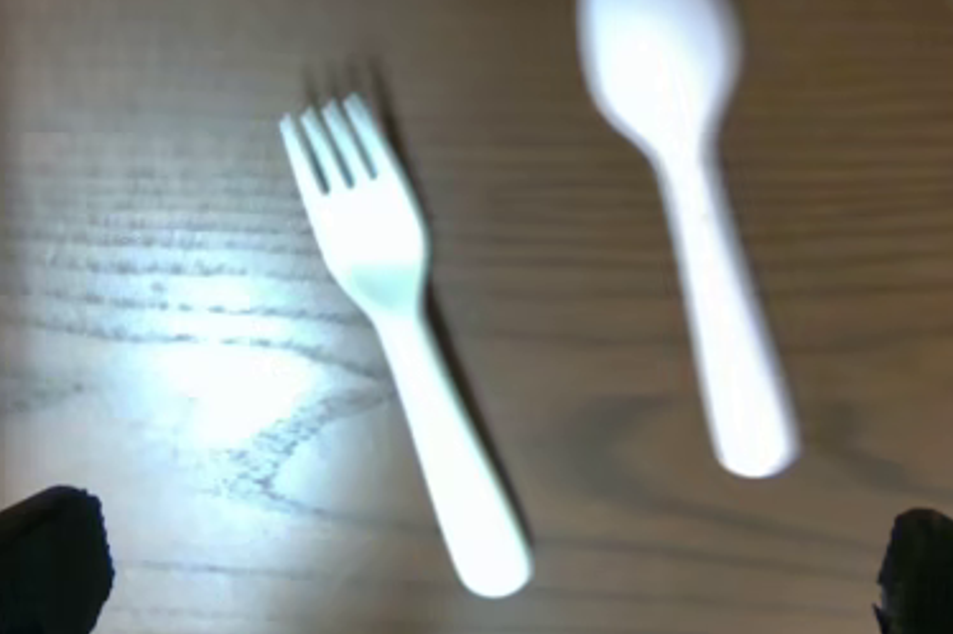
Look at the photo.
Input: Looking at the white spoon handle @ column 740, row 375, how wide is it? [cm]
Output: about 2.0 cm
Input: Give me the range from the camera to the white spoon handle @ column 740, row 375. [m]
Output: about 0.239 m
